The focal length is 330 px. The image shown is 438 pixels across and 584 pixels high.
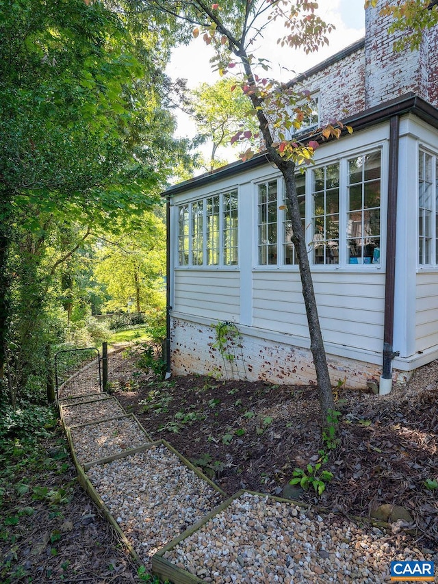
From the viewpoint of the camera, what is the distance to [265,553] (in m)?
2.27

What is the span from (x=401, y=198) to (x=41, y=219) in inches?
304

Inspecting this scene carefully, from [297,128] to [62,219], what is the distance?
5.73m

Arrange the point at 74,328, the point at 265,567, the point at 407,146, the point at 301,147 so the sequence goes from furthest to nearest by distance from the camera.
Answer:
the point at 74,328 > the point at 407,146 > the point at 301,147 > the point at 265,567

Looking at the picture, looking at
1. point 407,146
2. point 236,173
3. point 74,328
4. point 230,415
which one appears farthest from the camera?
point 74,328

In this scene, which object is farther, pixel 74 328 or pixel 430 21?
pixel 74 328

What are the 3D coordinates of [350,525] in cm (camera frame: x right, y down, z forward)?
(97, 173, 241)

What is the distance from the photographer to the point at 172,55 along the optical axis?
33.1 ft

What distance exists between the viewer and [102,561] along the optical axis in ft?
8.57

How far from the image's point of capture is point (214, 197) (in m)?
7.10

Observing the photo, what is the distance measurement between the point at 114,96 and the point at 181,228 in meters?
3.40

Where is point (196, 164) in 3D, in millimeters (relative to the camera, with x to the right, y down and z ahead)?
(-958, -5318, 13609)

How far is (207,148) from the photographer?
1892cm

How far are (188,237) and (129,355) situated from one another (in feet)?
15.1

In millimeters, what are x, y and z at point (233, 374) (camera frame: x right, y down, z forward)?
(283, 1671, 6574)

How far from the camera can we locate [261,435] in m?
3.93

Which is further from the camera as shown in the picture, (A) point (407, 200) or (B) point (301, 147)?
(A) point (407, 200)

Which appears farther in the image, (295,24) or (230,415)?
(230,415)

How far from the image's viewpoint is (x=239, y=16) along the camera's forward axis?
7.89m

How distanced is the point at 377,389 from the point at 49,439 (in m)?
5.11

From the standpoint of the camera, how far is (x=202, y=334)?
7512 mm

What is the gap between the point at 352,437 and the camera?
3.19 meters

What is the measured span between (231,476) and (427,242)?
382 cm
